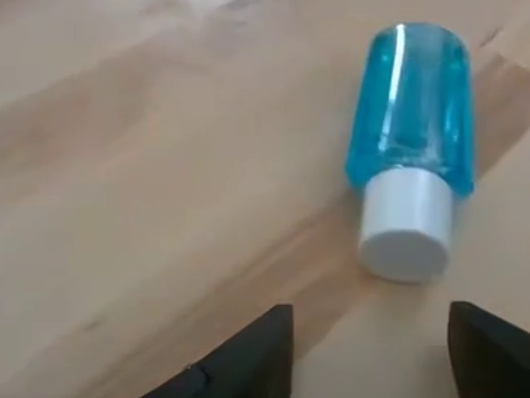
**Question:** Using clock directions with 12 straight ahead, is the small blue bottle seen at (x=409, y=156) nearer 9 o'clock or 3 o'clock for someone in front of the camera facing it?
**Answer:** 9 o'clock.

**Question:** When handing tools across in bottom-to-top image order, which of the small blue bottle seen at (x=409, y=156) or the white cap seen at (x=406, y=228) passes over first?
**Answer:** The white cap.

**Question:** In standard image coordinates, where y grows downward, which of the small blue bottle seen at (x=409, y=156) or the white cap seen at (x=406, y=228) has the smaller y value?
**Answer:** The small blue bottle.

